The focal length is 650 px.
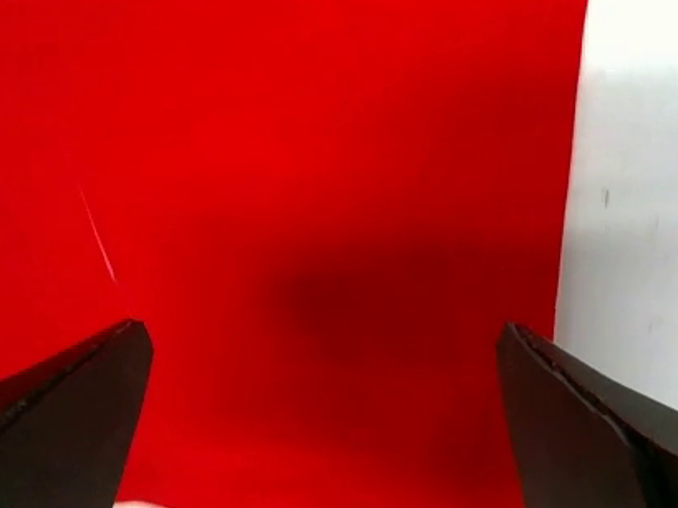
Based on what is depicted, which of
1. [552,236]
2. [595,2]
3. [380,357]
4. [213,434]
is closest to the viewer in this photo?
[595,2]

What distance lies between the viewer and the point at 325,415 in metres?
0.224

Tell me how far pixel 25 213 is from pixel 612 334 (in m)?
0.195

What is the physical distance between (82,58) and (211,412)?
0.125m

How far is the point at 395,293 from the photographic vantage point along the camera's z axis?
205 mm

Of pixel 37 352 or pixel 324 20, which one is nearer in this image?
pixel 324 20

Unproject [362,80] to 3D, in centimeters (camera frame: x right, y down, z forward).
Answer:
(0.7, -5.0, 18.7)

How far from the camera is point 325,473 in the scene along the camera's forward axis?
0.231 metres

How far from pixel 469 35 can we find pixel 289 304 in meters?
0.099

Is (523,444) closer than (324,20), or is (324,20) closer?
(523,444)

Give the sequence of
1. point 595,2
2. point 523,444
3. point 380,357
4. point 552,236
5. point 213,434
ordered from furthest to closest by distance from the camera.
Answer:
point 213,434 → point 380,357 → point 552,236 → point 595,2 → point 523,444

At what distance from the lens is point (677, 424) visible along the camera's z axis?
0.087 meters

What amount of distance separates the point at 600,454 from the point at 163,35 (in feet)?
0.540

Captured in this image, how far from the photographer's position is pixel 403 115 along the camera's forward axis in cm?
18.8

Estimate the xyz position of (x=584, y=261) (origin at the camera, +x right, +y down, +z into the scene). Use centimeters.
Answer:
(7.3, 0.2, 19.2)

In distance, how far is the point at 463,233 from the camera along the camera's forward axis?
0.641 feet

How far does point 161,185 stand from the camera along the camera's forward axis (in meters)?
0.208

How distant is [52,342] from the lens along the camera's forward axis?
0.235 meters

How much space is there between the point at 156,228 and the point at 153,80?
47mm

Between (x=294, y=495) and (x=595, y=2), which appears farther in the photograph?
(x=294, y=495)

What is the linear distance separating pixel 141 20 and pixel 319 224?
8.0 centimetres

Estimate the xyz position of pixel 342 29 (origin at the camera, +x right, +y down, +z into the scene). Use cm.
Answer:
(0.1, -6.3, 18.3)

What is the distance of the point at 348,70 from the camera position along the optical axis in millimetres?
187
